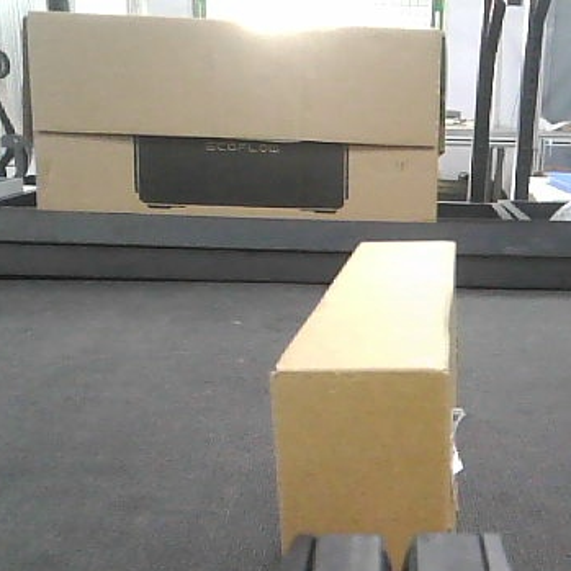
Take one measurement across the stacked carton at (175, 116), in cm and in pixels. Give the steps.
True size ≈ 47.8 cm
Opposite edges: (31, 111), (442, 127)
Size in pixels = sqrt((442 - 31)^2 + (127 - 111)^2) = 411 px
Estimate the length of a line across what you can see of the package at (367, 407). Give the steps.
True size ≈ 5.7 cm
Opposite edges: (272, 407), (454, 407)
Size in pixels = 454 - 272 = 182 px
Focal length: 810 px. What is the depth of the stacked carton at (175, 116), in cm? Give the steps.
Depth = focal length * true size / size in pixels = 810 * 47.8 / 411 = 94.2 cm
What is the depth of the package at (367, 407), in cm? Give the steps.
Depth = focal length * true size / size in pixels = 810 * 5.7 / 182 = 25.4 cm
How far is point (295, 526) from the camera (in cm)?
27.4
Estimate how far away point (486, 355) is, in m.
0.759
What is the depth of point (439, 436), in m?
0.259
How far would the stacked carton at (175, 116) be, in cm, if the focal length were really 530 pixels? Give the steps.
Depth = focal length * true size / size in pixels = 530 * 47.8 / 411 = 61.6 cm
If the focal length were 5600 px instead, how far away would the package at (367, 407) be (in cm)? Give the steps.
Depth = focal length * true size / size in pixels = 5600 * 5.7 / 182 = 175.4 cm
